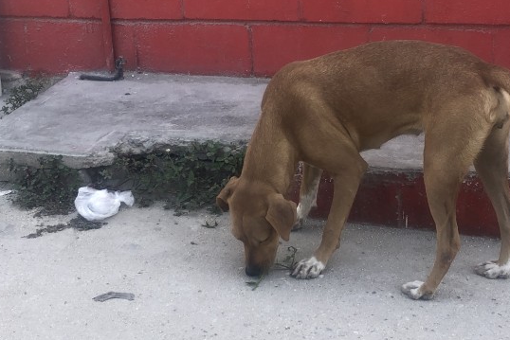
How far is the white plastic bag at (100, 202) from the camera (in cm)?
495.3
